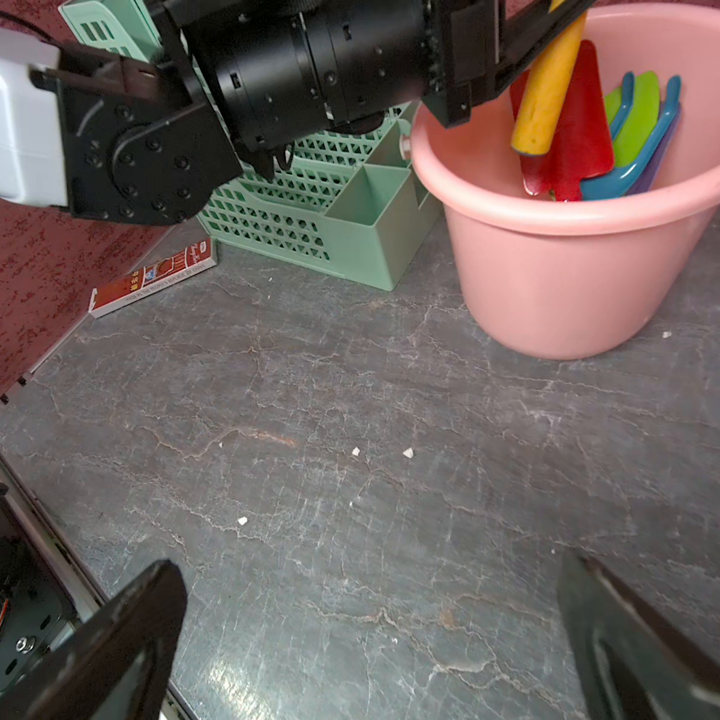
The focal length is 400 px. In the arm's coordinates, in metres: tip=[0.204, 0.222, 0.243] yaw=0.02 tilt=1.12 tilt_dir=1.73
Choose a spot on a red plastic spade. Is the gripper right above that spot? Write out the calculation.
Red plastic spade: pixel (583, 125)
Going straight down, the gripper lands at: (462, 644)
Error right in the picture ≈ 0.144 m
Error up in the picture ≈ 0.297 m
Picture right, in the arm's axes = (cos(yaw), sin(yaw)) = (cos(0.02), sin(0.02)) = (1.000, 0.020)
Picture up, in the arm's axes = (-sin(yaw), cos(yaw)) = (-0.020, 1.000)
Move = error right · picture right + error up · picture up = 0.144 · (1.000, 0.020) + 0.297 · (-0.020, 1.000) = (0.138, 0.300) m
Target = tip + move = (0.204, 0.222) + (0.138, 0.300) = (0.342, 0.522) m
Distance to move = √(0.138² + 0.300²) = 0.330 m
Lined up (within 0.02 m)? 0.330 ≥ 0.02, so no
